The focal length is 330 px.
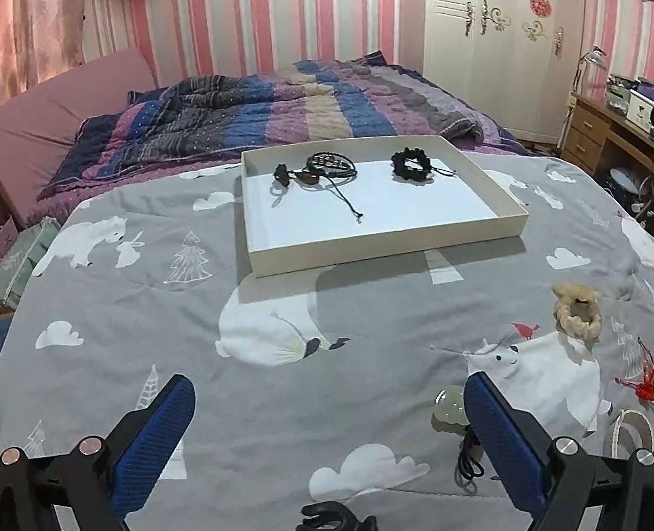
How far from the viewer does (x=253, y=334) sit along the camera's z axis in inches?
10.74

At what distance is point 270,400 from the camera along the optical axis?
229mm

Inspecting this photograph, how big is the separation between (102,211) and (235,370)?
1.245ft

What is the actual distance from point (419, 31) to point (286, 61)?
1.161 meters

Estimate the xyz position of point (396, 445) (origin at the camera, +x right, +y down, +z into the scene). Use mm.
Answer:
(49, 125, 201)

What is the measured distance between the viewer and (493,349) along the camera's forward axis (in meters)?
0.255

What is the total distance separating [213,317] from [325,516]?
0.641 ft

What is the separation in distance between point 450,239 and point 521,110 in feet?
9.372

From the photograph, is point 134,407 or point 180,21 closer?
point 134,407

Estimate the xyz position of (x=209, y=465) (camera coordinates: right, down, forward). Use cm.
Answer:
(-8.3, 13.8, 18.9)

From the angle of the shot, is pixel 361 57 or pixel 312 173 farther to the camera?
pixel 361 57

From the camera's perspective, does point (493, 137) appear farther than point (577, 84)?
No

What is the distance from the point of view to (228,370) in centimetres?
24.6

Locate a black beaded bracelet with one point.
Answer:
(411, 164)

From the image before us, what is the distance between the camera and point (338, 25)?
229.4 centimetres

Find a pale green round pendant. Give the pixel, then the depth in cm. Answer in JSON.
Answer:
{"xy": [448, 409], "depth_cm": 21.7}

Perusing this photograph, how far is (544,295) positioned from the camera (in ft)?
0.983

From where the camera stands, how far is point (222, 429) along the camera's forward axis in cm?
21.0

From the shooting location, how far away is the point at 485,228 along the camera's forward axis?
34.6 centimetres

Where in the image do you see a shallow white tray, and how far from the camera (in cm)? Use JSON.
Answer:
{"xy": [380, 221], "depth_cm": 38.6}

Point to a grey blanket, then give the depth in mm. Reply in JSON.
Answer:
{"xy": [275, 415], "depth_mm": 220}
